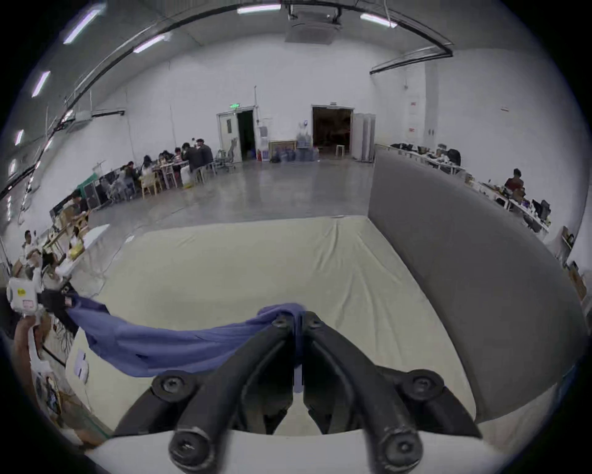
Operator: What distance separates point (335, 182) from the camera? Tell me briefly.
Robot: Looking through the camera, point (335, 182) is about 3.68 metres away.
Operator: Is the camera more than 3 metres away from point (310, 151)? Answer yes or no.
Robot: Yes.
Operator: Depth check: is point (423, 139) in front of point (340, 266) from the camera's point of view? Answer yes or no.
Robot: No.
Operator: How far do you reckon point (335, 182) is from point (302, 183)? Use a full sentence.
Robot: The vector from point (335, 182) to point (302, 183) has a length of 0.74 metres.
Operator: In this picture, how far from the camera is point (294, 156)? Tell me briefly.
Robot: The photo places point (294, 156) at a depth of 5.64 metres.
